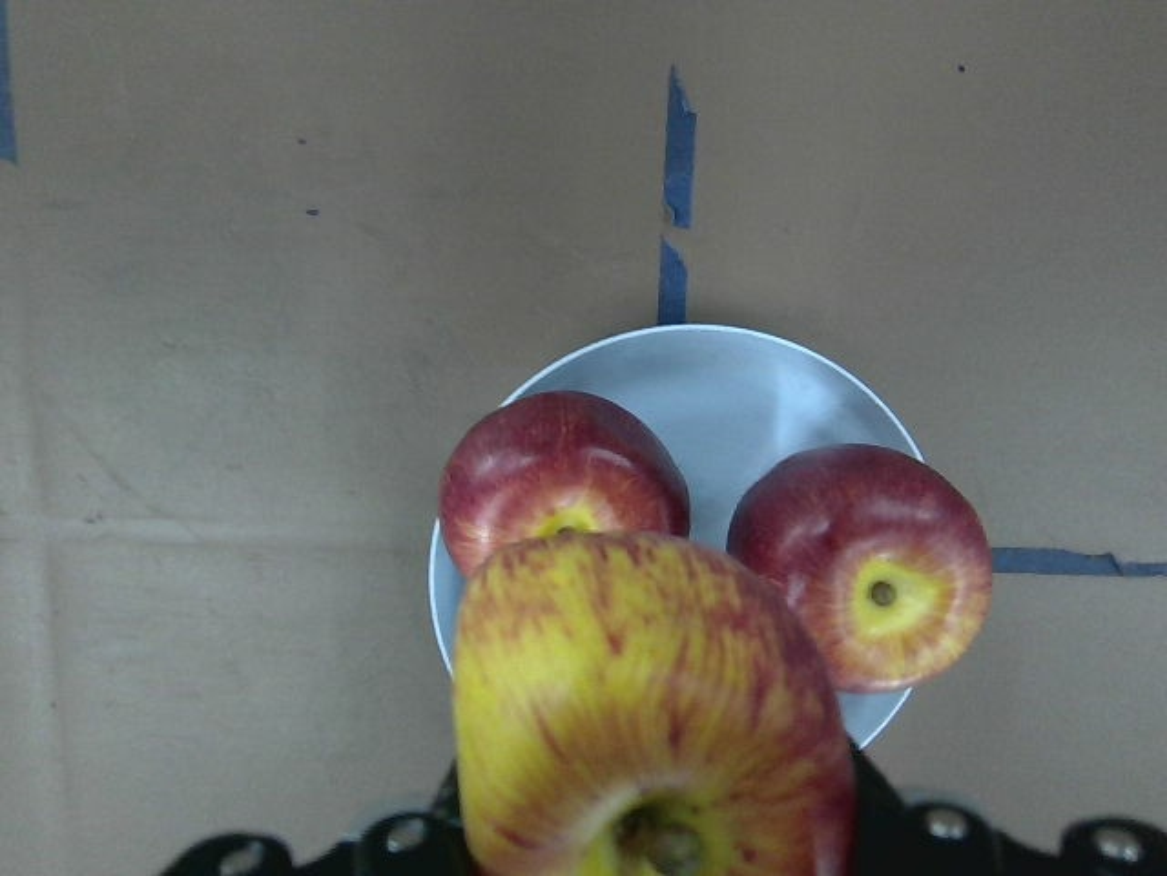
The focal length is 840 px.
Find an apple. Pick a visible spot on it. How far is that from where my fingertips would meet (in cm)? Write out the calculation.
Where the fingertips would meet: pixel (651, 749), depth ≈ 16.0 cm
Apple: pixel (650, 719), depth ≈ 9.9 cm
Ahead = object depth - fingertip depth = 9.9 - 16.0 = -6.1 cm
Right of the fingertips ≈ -0.4 cm
Down from the fingertips ≈ -2.6 cm
Distance = sqrt(ahead^2 + right^2 + down^2) = sqrt((-6.1)^2 + (-0.4)^2 + (-2.6)^2) = 6.6 cm
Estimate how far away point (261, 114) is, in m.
0.286
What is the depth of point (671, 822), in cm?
10.2
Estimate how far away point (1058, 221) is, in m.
0.293
